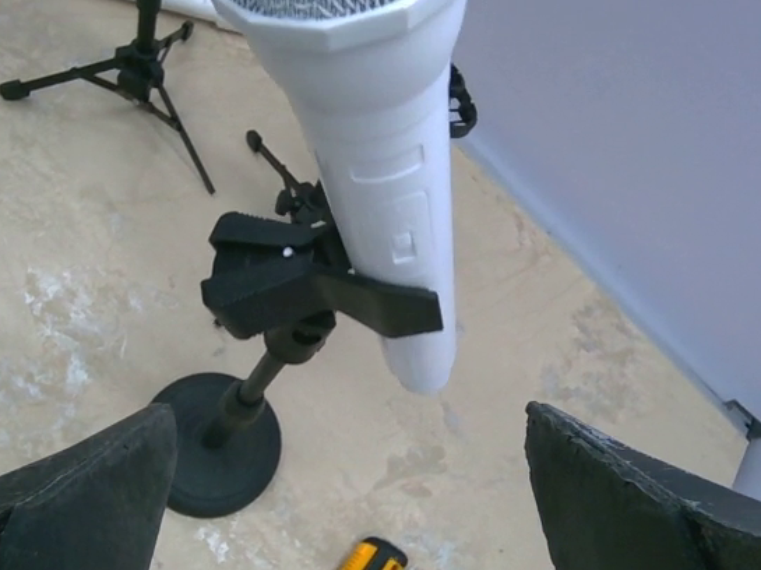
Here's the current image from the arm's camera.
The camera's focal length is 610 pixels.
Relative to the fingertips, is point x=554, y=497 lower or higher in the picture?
lower
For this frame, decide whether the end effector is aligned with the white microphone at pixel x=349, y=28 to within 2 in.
nope
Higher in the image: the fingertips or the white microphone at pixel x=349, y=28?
the white microphone at pixel x=349, y=28
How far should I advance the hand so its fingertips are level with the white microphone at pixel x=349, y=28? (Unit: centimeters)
1.4 cm
